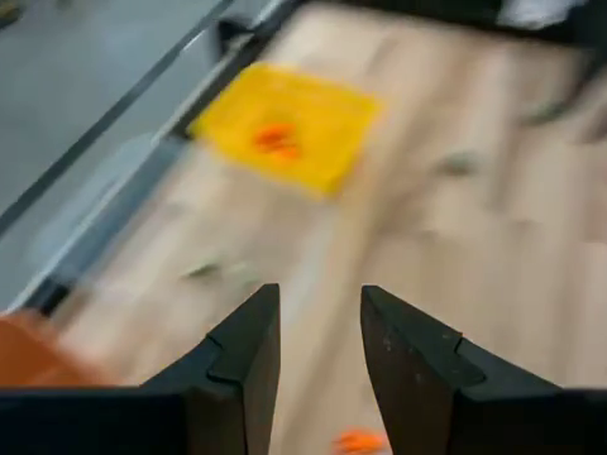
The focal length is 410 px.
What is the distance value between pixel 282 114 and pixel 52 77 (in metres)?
2.034

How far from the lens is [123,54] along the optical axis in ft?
6.689

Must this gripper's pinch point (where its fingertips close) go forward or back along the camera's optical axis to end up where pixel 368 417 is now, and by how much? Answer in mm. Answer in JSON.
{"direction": "forward", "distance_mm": 190}

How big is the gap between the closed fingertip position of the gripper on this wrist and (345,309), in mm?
244

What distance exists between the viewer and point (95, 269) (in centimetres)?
37.3

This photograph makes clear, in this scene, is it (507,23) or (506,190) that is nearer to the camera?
(506,190)

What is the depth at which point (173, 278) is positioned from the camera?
1.201ft

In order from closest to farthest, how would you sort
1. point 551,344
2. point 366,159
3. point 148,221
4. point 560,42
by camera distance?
point 551,344 → point 148,221 → point 366,159 → point 560,42

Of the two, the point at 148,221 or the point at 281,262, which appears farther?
the point at 148,221

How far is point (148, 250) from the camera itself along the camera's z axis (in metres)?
0.383

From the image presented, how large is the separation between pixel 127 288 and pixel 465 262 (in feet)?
0.995

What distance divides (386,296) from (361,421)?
0.780 feet

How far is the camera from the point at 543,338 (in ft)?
1.075

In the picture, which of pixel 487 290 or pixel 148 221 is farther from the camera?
pixel 148 221

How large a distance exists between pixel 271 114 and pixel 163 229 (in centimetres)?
18.1

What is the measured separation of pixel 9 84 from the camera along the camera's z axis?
196.0 cm

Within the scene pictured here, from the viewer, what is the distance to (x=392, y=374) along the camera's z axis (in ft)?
0.273

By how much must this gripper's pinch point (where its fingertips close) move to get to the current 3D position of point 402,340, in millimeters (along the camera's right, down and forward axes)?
(14, 1, -33)

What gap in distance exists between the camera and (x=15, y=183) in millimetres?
1592

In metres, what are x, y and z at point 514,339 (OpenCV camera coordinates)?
(0.166, 0.088, 0.328)

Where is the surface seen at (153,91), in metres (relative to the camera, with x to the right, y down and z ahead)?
(-0.693, -0.628, 1.864)

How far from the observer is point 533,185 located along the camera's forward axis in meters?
0.409

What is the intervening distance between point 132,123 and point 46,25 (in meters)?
1.097

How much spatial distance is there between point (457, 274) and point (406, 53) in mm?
314

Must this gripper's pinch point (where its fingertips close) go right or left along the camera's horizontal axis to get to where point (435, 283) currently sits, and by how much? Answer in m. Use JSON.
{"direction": "right", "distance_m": 0.108}

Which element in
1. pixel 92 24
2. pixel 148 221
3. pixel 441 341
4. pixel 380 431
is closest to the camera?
pixel 441 341

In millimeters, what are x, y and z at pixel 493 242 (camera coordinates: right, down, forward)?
(171, 13, 376)
